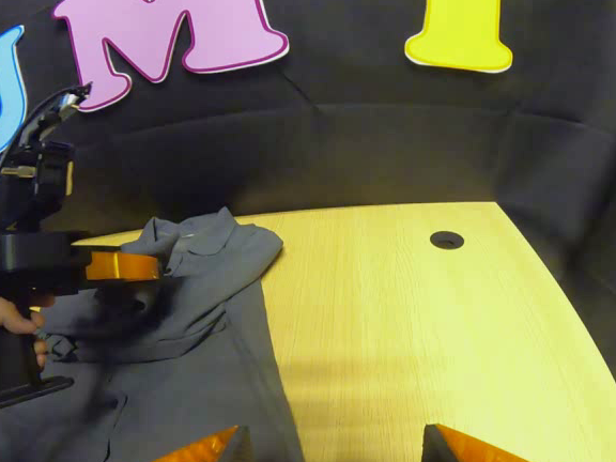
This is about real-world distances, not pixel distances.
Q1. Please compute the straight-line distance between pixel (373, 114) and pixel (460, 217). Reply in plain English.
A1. A string stretched from pixel (373, 114) to pixel (460, 217) would measure 10.7 in.

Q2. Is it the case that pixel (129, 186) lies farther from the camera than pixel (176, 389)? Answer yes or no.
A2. yes

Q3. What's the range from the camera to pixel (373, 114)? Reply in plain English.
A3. The depth of pixel (373, 114) is 20.6 in.

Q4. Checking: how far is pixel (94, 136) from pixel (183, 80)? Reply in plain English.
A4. The distance separating pixel (94, 136) and pixel (183, 80) is roughly 8.3 in.

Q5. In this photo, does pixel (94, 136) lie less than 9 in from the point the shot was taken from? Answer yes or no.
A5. no

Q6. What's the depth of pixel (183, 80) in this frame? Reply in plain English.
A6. Pixel (183, 80) has a depth from the camera of 18.3 in.

